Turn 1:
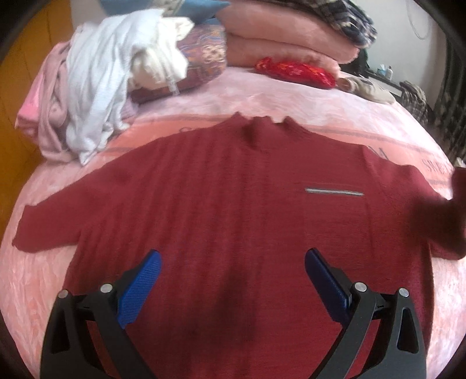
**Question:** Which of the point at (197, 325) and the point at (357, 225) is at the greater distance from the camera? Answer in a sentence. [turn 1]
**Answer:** Given the point at (197, 325) and the point at (357, 225), the farther one from the lens is the point at (357, 225).

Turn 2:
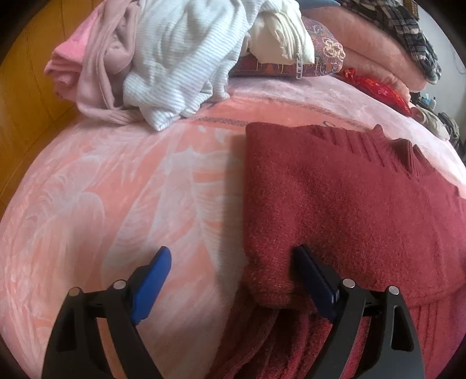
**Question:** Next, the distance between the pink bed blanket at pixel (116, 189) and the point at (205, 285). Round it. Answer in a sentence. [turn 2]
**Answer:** Between the pink bed blanket at pixel (116, 189) and the point at (205, 285), the distance is 14 cm.

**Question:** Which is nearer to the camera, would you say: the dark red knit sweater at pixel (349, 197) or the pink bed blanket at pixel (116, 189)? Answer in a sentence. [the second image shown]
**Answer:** Comparing the dark red knit sweater at pixel (349, 197) and the pink bed blanket at pixel (116, 189), the smaller distance from the camera belongs to the dark red knit sweater.

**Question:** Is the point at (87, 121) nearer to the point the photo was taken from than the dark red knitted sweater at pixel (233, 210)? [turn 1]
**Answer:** no

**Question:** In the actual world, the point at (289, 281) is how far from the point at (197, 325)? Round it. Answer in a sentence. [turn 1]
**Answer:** Taking depth into account, the point at (289, 281) and the point at (197, 325) are 9 cm apart.

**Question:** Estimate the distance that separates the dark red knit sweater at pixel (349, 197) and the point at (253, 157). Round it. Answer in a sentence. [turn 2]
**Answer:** distance from the dark red knit sweater at pixel (349, 197) to the point at (253, 157) is roughly 9 cm

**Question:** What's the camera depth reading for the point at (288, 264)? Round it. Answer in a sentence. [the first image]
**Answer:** By my estimate, the point at (288, 264) is 16 cm from the camera.

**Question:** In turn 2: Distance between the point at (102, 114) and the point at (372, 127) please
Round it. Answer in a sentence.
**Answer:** The direct distance between the point at (102, 114) and the point at (372, 127) works out to 51 cm.

